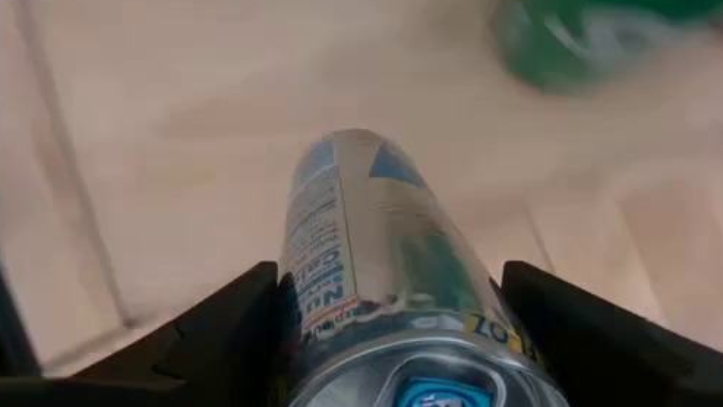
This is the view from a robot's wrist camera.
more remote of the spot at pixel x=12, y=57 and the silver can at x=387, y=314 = spot at pixel x=12, y=57
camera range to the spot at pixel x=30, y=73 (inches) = 11.9
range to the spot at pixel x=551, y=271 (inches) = 10.8
